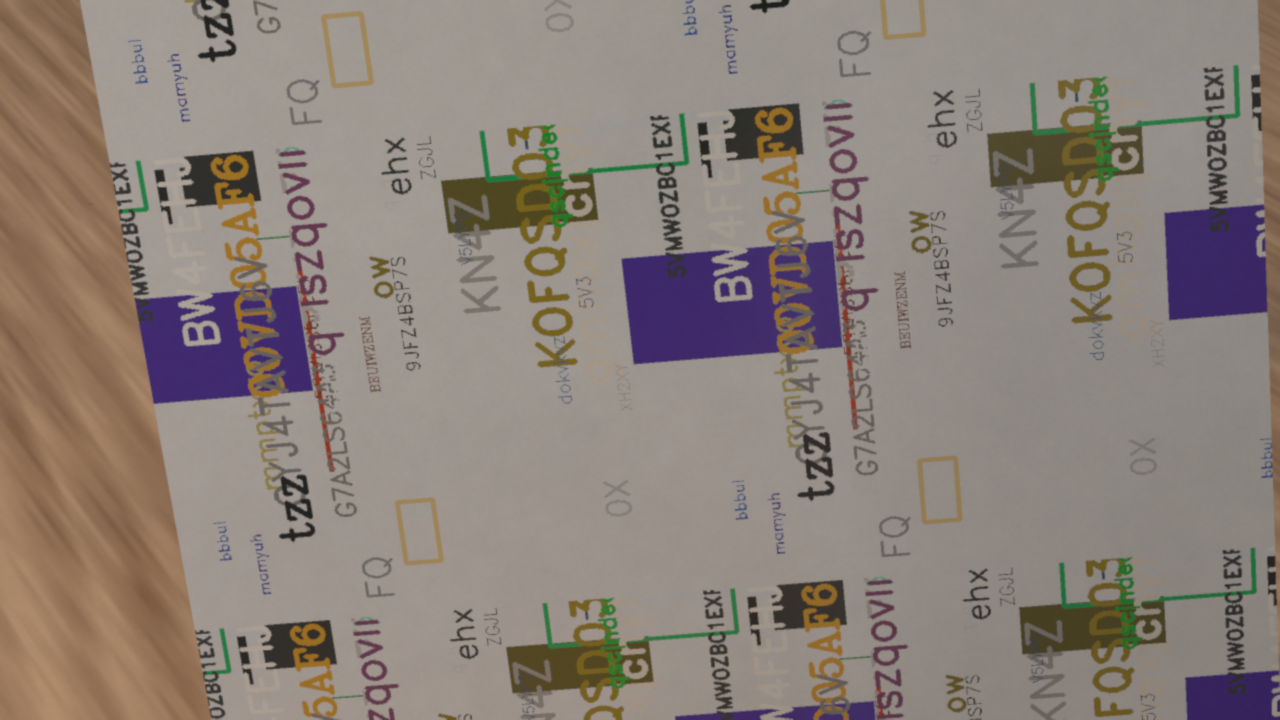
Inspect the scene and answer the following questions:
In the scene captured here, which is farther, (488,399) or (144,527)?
(144,527)

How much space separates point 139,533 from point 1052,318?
0.399m

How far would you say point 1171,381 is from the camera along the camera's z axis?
0.644m

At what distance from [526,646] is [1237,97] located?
0.525 feet

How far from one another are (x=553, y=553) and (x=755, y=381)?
0.049 m

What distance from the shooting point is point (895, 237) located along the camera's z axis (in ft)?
2.075

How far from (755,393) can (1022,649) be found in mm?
70

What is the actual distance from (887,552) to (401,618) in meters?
0.087

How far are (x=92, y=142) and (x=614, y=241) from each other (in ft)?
2.012

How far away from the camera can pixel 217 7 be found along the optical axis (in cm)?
61.6

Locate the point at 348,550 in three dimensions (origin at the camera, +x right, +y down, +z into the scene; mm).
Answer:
(-51, 34, 662)

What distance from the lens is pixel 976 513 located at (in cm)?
65.6

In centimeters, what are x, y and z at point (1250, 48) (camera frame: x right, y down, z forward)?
(10.0, -5.1, 61.6)

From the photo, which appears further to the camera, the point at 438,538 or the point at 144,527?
the point at 144,527

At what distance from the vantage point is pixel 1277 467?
0.948 meters

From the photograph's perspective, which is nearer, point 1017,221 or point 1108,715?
point 1017,221

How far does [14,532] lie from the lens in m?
0.987

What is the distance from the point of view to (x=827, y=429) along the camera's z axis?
2.130 feet

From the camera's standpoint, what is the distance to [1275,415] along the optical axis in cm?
97.2

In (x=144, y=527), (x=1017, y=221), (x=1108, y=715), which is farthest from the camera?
(x=144, y=527)

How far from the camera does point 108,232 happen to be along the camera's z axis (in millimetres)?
1154

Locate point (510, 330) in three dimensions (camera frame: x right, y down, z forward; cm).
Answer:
(-2.2, -0.5, 64.2)

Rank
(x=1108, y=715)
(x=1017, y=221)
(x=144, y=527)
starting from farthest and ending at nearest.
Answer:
(x=144, y=527)
(x=1108, y=715)
(x=1017, y=221)
